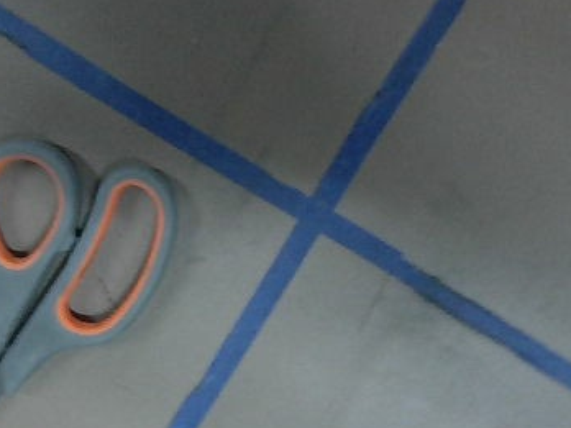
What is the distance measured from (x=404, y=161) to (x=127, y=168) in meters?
0.11

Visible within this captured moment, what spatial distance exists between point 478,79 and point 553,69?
2.9cm

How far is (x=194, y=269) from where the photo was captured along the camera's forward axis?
0.978ft

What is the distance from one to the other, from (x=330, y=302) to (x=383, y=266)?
0.083 feet

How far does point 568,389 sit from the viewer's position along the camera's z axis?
31.3 cm

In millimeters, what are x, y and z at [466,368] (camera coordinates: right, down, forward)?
(74, 63, 310)

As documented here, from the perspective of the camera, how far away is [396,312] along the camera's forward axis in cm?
30.5

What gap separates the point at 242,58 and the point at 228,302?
9.5 cm

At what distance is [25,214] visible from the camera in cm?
29.3

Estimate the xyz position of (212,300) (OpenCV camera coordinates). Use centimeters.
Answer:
(-2.9, 3.5, 30.1)

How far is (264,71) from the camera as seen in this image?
0.955ft

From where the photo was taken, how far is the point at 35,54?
0.941 feet

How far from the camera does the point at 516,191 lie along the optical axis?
0.30m

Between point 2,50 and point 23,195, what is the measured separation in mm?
55

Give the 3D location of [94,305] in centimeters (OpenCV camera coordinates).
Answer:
(-7.6, 3.6, 29.5)

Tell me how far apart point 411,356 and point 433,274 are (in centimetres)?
3.5

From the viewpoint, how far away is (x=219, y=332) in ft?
0.99

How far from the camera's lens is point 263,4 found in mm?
289
